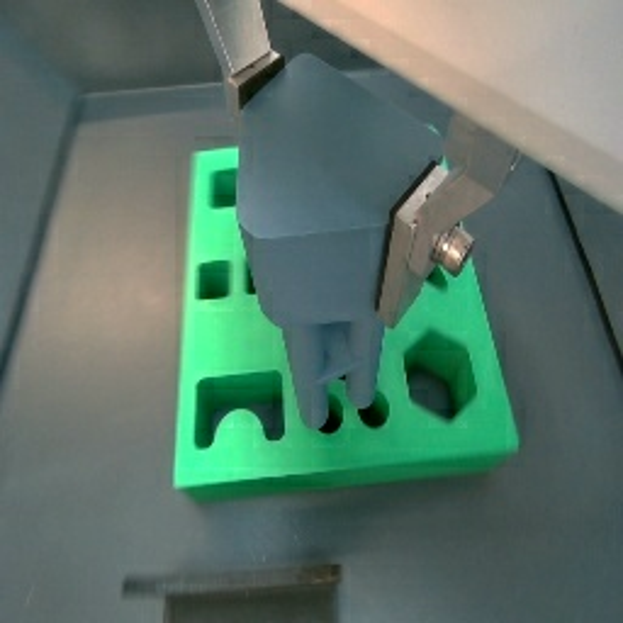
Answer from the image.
- I'm trying to tell which is farther from the camera, the point at <271, 351> or the point at <490, 298>.
- The point at <490, 298>
- What's the distance from my viewpoint to the point at <324, 251>?
- Approx. 0.125 m
- What distance is there between the point at <324, 251> and the point at <271, 351>?
- Approx. 0.159 m
